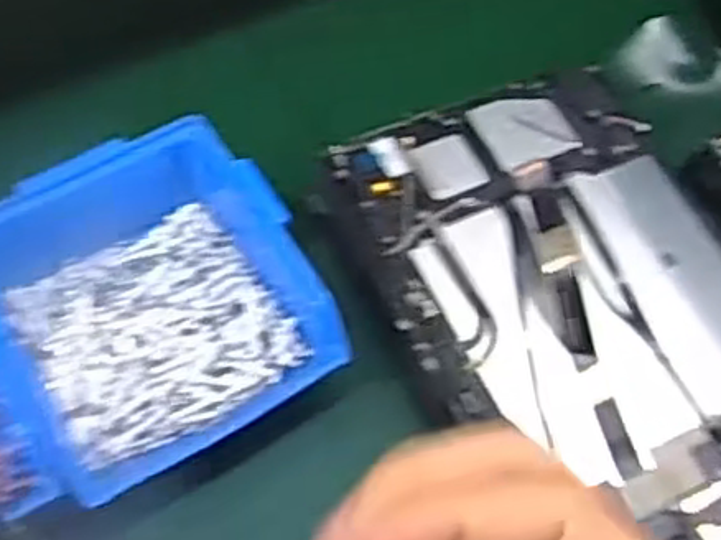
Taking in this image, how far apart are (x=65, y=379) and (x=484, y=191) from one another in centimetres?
20.6

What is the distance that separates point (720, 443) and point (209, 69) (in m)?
0.397

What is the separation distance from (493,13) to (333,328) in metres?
0.253

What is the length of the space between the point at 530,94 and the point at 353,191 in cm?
10.9

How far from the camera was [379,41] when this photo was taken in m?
0.655

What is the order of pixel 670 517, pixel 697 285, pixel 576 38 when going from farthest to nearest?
1. pixel 576 38
2. pixel 697 285
3. pixel 670 517

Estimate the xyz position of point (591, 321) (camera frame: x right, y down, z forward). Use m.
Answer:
(0.101, 0.023, 0.465)

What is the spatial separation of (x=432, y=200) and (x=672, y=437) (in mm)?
151

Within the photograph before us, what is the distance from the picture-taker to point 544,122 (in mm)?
525

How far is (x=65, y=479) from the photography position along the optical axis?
0.435m

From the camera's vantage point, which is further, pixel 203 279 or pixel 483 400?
pixel 203 279

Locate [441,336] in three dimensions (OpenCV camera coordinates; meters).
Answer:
(0.036, 0.029, 0.473)

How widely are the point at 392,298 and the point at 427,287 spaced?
0.055 ft

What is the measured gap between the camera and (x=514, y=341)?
0.466m

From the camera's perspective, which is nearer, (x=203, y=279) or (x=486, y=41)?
(x=203, y=279)

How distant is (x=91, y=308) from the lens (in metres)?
0.506

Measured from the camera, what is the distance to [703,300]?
1.565ft

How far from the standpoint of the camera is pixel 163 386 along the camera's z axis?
487mm

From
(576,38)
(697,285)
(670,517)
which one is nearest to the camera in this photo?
(670,517)

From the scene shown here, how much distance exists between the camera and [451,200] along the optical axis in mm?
492

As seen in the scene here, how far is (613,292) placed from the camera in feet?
1.535

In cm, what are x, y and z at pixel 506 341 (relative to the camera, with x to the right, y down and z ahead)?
(6.3, 3.1, 46.6)
